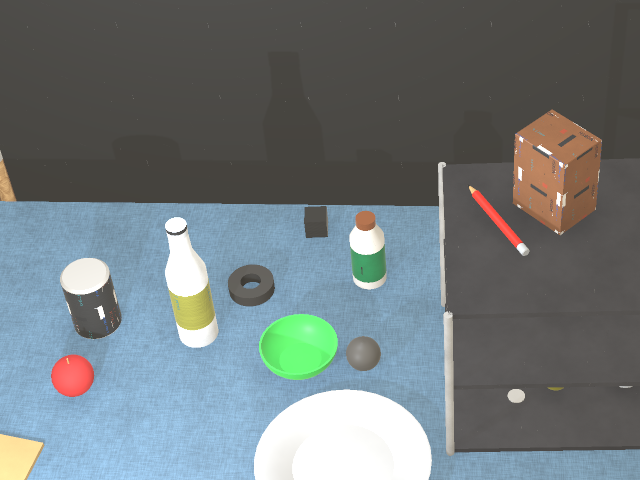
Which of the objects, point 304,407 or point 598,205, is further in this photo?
point 304,407

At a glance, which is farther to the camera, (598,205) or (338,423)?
(338,423)

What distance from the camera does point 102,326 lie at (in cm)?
206.4

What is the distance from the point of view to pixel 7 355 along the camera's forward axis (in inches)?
81.71

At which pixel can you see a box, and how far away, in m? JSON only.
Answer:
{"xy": [556, 171], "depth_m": 1.697}

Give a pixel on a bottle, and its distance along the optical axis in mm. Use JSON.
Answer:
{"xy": [367, 252], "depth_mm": 2055}

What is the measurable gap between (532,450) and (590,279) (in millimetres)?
298

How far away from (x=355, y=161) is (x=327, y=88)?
0.17 m

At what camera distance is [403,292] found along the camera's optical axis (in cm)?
210.3

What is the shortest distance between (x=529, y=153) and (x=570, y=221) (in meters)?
0.11

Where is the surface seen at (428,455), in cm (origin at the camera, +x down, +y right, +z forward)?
(29.4, 14.8, 186.6)

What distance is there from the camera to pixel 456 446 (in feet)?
6.18

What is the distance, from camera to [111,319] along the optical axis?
2.07 metres

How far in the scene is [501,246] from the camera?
175.9cm

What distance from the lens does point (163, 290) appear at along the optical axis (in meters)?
2.15

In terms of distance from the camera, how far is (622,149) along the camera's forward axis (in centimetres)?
231.9

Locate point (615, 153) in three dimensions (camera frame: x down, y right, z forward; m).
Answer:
(-0.147, 0.503, 2.327)

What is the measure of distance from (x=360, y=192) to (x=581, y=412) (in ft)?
2.29

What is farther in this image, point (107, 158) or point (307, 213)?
point (107, 158)
